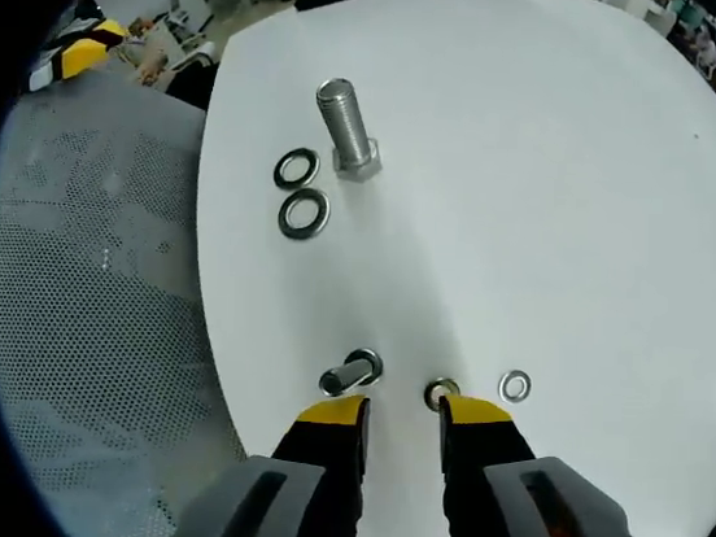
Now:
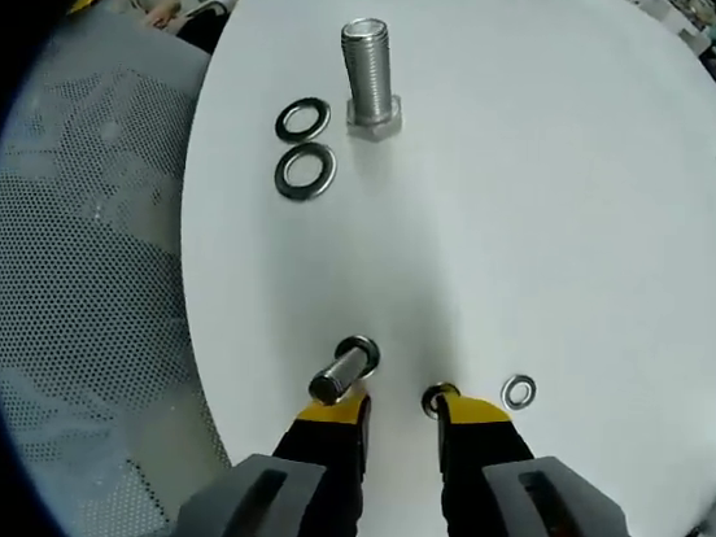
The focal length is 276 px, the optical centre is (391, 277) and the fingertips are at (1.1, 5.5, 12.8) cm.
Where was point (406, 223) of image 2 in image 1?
[395, 249]
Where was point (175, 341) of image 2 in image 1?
[200, 383]
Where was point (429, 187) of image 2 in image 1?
[412, 215]
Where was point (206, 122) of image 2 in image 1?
[211, 176]
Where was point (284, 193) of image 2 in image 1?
[288, 235]
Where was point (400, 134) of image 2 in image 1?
[381, 172]
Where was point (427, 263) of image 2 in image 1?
[420, 282]
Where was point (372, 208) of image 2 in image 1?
[365, 239]
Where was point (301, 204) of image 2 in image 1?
[303, 242]
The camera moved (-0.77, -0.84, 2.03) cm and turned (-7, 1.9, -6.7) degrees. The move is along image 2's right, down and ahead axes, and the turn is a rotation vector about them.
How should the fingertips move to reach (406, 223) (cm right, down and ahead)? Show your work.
Match in image 1: (395, 249)
Lens distortion: small
With the camera's turn undone = (395, 249) rotated by (7, -1.9, 6.7) degrees = (391, 215)
Disparity in x = 391 - 406 = -15 px
Pixels from centre = 391 - 391 = 0 px
Depth = (focal length * move right - pixels from centre * move ahead) / disparity = (276 * (-0.77) - 0 * 2.03) / (-15) = (-212.52 - 0) / (-15) = -212.52 / (-15) = 14.2 cm
Right of the camera = (x - centre x) * depth / focal length = (406 - 391) * 14.2 / 276 = 0.8 cm
Down from the camera = (y - centre y) * depth / focal length = (223 - 277) * 14.2 / 276 = -2.8 cm
From the fingertips = (right, down, depth) - fingertips = (0.8, -2.8, 14.2) - (1.1, 5.5, 12.8) = (-0.3, -8.3, 1.4) cm
Is that point where the fingertips would close? no
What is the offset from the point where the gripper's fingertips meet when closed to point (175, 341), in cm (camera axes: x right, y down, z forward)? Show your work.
Match in image 1: (200, 383)
Lens distortion: too large to triangulate
Estimated depth: about 14.1 cm
Right of the camera: about -14.7 cm
Down from the camera: about 4.4 cm
From the fingertips = (right, down, depth) - fingertips = (-14.7, 4.4, 14.1) - (1.1, 5.5, 12.8) = (-15.8, -1.1, 1.3) cm
Is that point where the fingertips would close? no
